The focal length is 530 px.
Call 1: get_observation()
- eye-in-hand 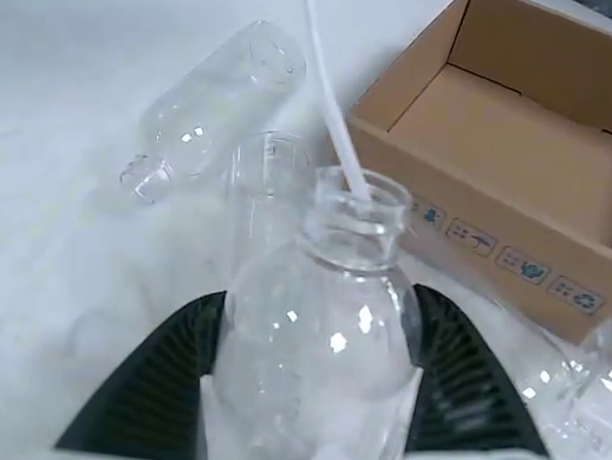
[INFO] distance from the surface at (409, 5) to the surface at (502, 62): 11.3 cm.
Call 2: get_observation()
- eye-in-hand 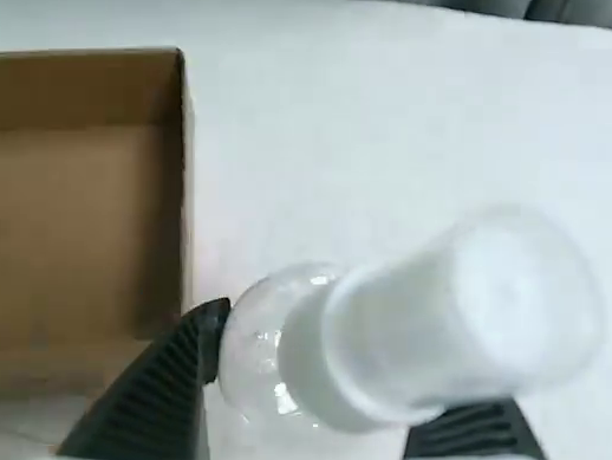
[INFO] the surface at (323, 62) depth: 34.0 cm.
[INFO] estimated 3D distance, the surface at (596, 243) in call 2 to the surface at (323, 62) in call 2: 19.2 cm.
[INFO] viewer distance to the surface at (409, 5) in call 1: 39.1 cm.
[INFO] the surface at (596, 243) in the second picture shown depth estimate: 27.9 cm.
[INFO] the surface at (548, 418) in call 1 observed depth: 19.7 cm.
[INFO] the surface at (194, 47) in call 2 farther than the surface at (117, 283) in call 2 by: 8.0 cm.
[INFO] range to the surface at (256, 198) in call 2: 28.9 cm.
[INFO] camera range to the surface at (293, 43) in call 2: 34.7 cm.
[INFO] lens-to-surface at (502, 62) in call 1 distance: 30.9 cm.
